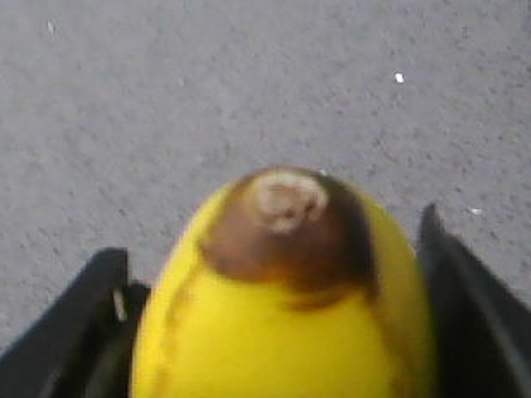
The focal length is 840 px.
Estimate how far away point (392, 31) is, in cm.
60.3
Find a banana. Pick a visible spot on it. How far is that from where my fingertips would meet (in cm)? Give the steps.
Where the fingertips would meet: pixel (284, 308), depth ≈ 11.7 cm
Banana: pixel (286, 361), depth ≈ 7.8 cm
Forward = object depth − fingertip depth = 7.8 − 11.7 = -3.9 cm
Right of the fingertips ≈ -0.1 cm
Down from the fingertips ≈ -0.6 cm
Straight-line distance = √(forward² + right² + down²) = √((-3.9)² + (-0.1)² + (-0.6)²) = 3.9 cm
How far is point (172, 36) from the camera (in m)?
0.68
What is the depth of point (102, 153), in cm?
58.3
